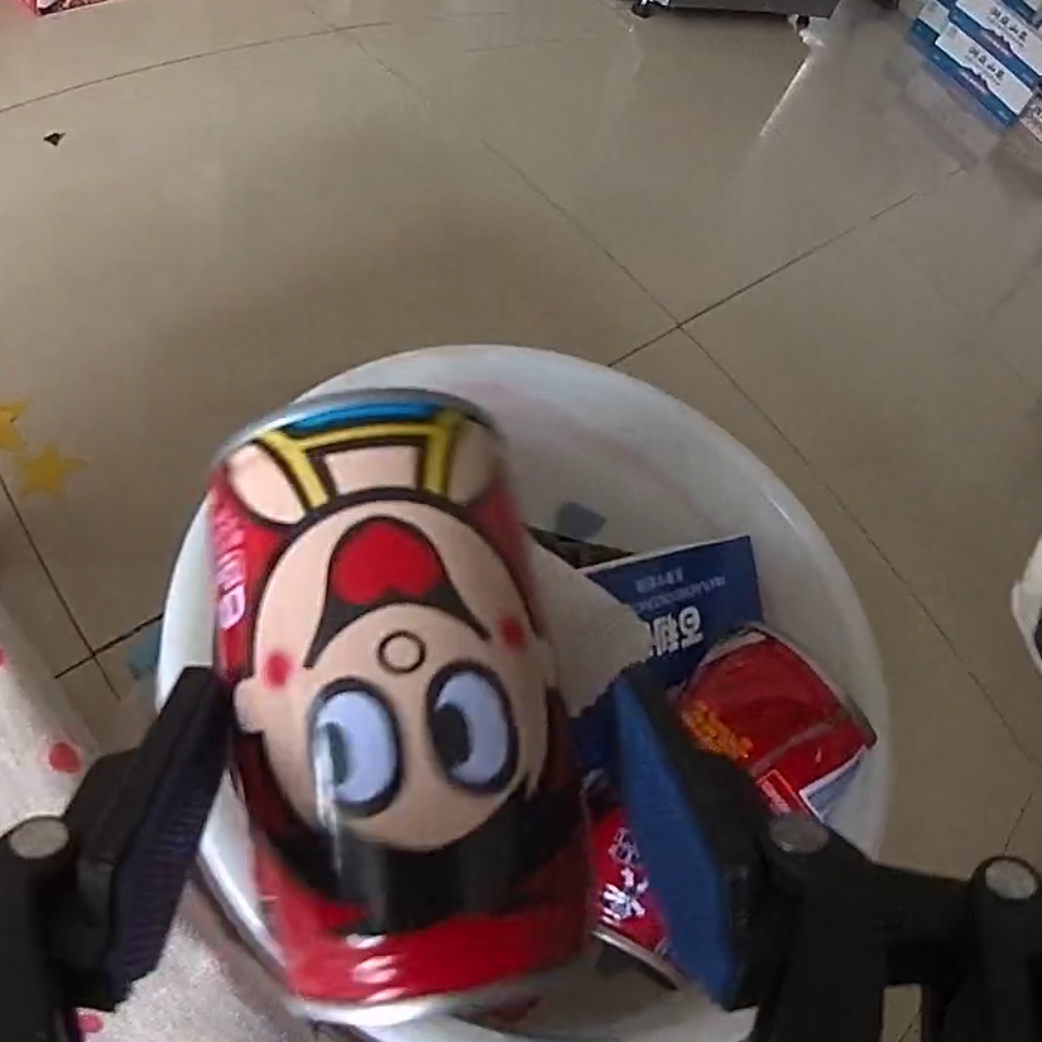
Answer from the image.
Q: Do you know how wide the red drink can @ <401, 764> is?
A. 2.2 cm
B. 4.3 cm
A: B
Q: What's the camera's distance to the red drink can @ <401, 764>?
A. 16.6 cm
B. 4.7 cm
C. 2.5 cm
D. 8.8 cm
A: D
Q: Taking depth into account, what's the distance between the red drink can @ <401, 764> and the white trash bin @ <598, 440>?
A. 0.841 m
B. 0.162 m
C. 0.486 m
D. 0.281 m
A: B
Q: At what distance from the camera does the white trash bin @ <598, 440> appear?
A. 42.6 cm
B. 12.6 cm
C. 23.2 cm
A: C
